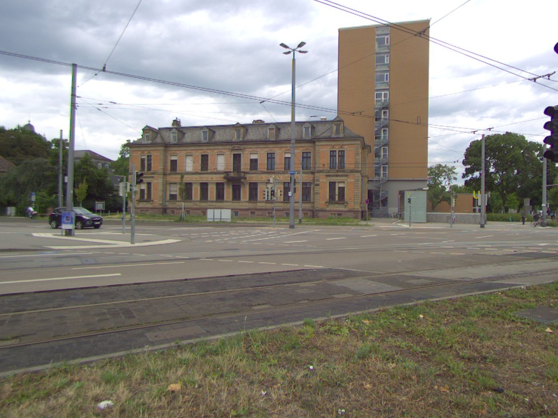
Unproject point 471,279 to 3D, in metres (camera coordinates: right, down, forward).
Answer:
(4.21, 1.48, 8.23)

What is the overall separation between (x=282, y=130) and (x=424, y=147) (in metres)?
34.5

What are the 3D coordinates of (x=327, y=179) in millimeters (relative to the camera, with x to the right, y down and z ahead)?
(6555, -3886, 51296)

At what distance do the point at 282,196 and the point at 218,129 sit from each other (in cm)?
1478

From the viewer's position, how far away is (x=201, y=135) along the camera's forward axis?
57.3 meters

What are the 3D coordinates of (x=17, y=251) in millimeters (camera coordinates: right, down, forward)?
(-8813, 1368, 12722)

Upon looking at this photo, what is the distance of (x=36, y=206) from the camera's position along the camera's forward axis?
5641 centimetres

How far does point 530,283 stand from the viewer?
721 cm

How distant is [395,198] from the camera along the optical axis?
75978mm

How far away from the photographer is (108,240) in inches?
664

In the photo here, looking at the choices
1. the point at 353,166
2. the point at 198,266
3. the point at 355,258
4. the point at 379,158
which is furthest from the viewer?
the point at 379,158

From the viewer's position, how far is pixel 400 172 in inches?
2967

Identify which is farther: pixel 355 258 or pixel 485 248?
pixel 485 248

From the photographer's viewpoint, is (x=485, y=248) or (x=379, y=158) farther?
(x=379, y=158)

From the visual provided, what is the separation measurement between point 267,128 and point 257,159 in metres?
4.49

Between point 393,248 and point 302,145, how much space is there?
129 ft

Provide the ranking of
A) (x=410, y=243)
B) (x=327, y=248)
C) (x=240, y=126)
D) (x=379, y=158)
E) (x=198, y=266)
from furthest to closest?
(x=379, y=158)
(x=240, y=126)
(x=410, y=243)
(x=327, y=248)
(x=198, y=266)

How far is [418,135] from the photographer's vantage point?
74.5 metres

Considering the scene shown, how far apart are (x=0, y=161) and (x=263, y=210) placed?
1968 inches

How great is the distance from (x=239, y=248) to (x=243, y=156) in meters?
42.0

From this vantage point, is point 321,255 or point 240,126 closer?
point 321,255

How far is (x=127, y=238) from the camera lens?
60.0 feet

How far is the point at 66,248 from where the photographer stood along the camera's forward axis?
13.8 metres
